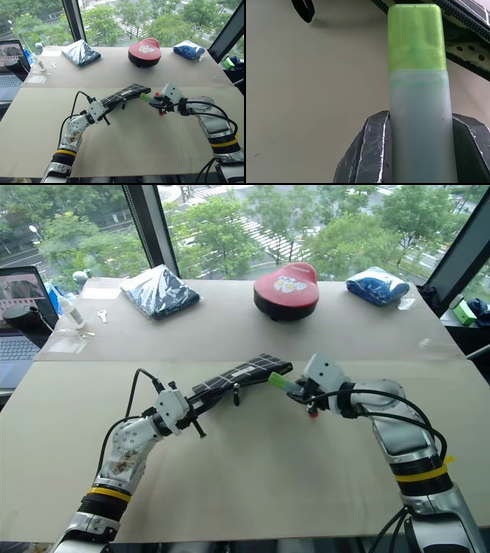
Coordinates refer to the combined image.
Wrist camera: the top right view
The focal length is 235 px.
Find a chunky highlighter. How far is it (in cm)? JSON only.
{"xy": [419, 106], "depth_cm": 8.6}
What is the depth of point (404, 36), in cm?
9.5
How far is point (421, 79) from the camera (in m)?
0.09
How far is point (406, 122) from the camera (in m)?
0.09
